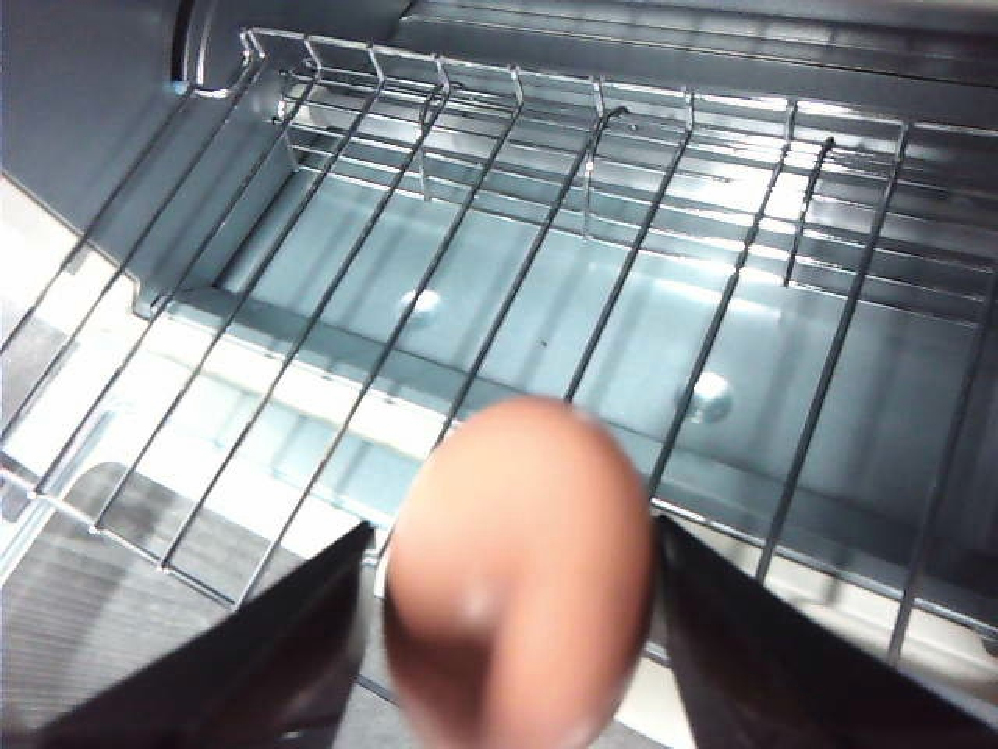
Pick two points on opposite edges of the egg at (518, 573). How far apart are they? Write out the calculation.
Actual size ≈ 4.3 cm
Edge pixels: (387, 573), (652, 573)
Apparent size = 652 - 387 = 265 px
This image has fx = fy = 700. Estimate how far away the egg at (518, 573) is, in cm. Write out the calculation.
Depth = focal length × actual size / apparent size = 700 × 4.3 / 265 = 11.4 cm
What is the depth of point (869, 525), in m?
0.181
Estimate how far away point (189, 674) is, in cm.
7.5
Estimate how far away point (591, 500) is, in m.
0.113
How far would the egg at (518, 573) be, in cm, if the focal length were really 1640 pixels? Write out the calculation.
Depth = focal length × actual size / apparent size = 1640 × 4.3 / 265 = 26.6 cm
